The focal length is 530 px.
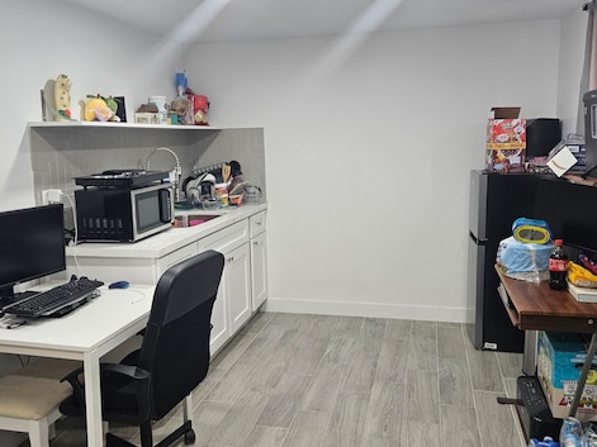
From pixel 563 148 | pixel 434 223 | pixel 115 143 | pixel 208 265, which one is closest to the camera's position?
pixel 208 265

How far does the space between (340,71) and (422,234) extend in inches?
57.3

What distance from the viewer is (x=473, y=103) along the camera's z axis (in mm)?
3941

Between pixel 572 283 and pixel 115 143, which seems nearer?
pixel 572 283

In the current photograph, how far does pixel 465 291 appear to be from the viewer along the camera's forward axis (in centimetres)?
417

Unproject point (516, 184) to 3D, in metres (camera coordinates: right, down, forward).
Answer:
(1.43, -0.26, 3.42)

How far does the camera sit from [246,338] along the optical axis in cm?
397

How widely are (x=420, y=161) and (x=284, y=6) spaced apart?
1.60 m

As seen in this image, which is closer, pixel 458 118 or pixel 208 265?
pixel 208 265

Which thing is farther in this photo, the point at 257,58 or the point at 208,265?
the point at 257,58

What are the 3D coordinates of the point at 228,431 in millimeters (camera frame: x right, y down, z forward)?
(-359, 1069, 2741)

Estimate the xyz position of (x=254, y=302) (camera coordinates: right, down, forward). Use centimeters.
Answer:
(-35, 62, 415)

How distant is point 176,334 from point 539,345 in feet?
6.23

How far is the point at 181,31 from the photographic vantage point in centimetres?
387

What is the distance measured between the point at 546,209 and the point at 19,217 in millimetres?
2770

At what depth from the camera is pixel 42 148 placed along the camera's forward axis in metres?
2.79

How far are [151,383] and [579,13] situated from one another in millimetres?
3328

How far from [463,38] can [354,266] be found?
1.97 m

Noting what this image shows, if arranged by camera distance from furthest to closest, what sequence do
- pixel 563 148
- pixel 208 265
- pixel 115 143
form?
pixel 115 143 > pixel 563 148 > pixel 208 265

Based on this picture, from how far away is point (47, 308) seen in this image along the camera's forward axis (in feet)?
7.11

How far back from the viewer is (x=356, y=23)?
3735 mm

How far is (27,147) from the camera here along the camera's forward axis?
2.69m

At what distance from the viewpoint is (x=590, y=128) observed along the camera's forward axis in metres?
2.34
